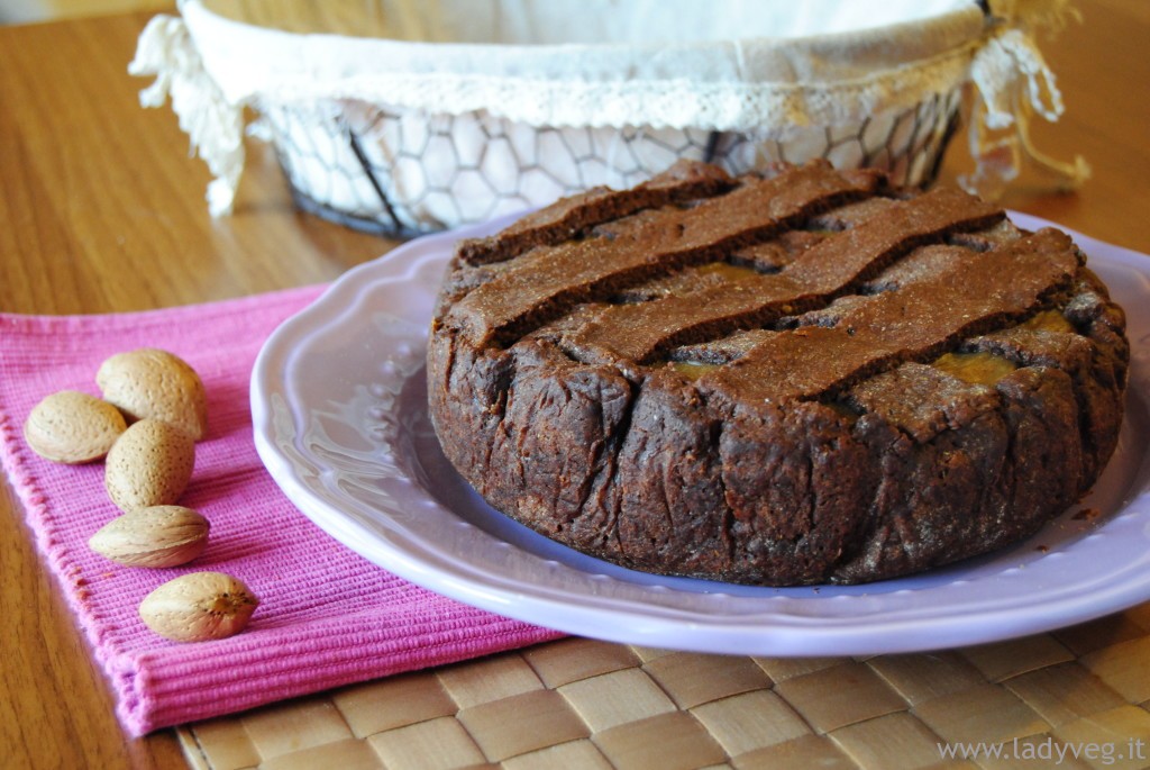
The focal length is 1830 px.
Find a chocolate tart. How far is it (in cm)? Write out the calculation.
Location: (778, 376)
Opposite edges: (428, 370), (1123, 381)
Apparent span = sqrt((1123 - 428)**2 + (381 - 370)**2) = 695 px
Physical span ~ 19.3 cm
Depth = focal length * physical span / apparent span = 1830 * 19.3 / 695 = 50.8 cm
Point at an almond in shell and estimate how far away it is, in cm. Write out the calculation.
Location: (153, 536)
Opposite edges: (88, 543), (207, 531)
Apparent span = sqrt((207 - 88)**2 + (543 - 531)**2) = 120 px
Physical span ~ 3.4 cm
Depth = focal length * physical span / apparent span = 1830 * 3.4 / 120 = 51.9 cm
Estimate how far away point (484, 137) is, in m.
0.693
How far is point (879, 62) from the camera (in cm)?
67.6
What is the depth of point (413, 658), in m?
0.489
